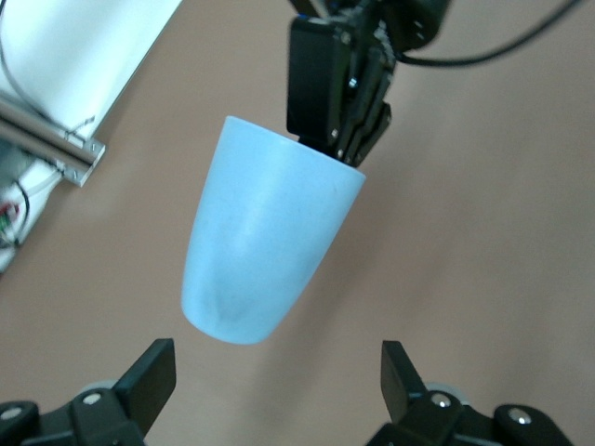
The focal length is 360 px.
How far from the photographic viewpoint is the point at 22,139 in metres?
0.529

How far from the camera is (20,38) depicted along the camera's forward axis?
2.109 feet

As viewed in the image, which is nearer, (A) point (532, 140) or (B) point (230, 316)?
(B) point (230, 316)

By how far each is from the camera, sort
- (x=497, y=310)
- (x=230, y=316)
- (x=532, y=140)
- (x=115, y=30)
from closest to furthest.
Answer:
(x=230, y=316), (x=497, y=310), (x=532, y=140), (x=115, y=30)

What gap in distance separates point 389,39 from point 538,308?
501mm

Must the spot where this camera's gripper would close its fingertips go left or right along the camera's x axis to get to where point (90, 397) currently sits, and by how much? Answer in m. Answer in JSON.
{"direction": "left", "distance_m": 0.051}

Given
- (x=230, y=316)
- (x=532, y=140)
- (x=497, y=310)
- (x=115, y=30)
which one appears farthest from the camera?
(x=115, y=30)

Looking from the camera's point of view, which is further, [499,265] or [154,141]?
[154,141]

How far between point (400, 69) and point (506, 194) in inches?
11.10

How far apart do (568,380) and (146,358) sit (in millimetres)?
657

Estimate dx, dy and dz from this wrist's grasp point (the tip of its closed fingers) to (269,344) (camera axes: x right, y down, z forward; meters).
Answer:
(-0.040, 0.125, 0.411)

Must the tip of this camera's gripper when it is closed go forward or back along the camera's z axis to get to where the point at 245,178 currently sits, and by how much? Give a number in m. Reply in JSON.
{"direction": "forward", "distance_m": 0.076}

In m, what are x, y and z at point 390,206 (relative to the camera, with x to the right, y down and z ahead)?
(0.149, -0.034, 0.598)

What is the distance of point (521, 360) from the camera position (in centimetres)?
55.7

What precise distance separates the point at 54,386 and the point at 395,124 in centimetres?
71.1

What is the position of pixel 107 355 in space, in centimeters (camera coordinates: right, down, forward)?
(-31.4, 20.9, 58.2)

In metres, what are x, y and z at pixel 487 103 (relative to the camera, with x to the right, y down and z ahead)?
(0.323, -0.213, 0.618)

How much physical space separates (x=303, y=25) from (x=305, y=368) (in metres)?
0.485

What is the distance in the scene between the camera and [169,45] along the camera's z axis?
2.168ft

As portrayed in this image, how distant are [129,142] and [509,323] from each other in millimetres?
706

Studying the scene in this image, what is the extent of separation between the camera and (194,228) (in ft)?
0.886

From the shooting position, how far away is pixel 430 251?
58.5cm

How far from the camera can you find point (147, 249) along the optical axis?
1.985 ft

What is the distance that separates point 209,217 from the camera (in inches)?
10.08

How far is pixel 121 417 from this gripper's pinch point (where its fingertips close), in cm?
7.9

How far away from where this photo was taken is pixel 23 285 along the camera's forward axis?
0.605m

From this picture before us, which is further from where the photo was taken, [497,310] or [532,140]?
[532,140]
